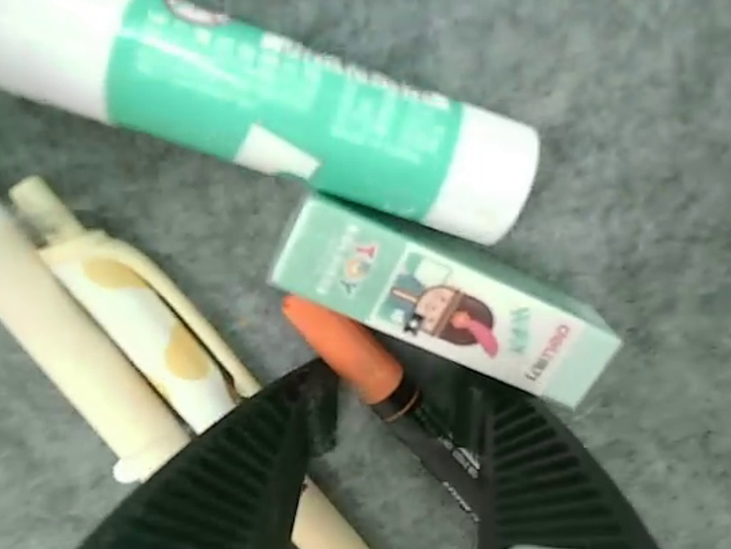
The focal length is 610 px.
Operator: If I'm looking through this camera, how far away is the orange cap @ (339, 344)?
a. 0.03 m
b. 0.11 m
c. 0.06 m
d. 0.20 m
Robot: b.
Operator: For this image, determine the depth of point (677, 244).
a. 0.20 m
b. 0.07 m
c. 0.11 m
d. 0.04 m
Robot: c.
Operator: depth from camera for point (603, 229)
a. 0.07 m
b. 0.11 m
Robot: b.
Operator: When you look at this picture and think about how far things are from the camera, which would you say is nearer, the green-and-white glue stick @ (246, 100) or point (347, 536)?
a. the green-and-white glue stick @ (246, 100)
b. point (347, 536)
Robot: a.
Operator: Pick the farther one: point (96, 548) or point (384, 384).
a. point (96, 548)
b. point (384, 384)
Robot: b.
